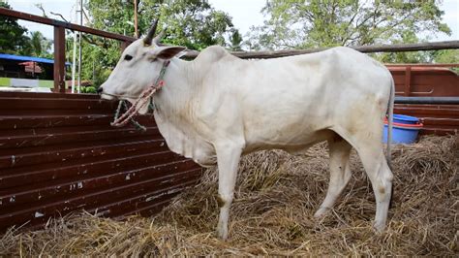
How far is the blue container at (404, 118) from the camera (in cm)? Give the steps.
Edges: (393, 117), (419, 120)
Real size ≈ 30.6 cm
Size in the image = sqrt((419 - 393)^2 + (120 - 117)^2) = 26 px
Focal length ≈ 440 px
Distance from the camera = focal length * real size / size in the image = 440 * 30.6 / 26 = 517.8 cm
